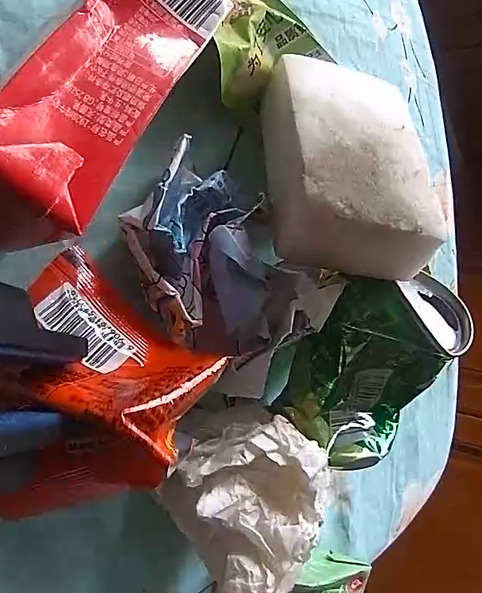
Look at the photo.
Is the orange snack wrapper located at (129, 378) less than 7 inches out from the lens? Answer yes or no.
yes
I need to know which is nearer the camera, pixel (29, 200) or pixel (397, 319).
pixel (29, 200)
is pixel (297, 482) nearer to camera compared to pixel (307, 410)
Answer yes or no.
yes
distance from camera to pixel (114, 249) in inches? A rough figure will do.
6
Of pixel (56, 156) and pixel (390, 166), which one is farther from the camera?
pixel (390, 166)
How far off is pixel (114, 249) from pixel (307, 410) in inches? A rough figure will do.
3
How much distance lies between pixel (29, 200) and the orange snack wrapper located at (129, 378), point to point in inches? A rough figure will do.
2
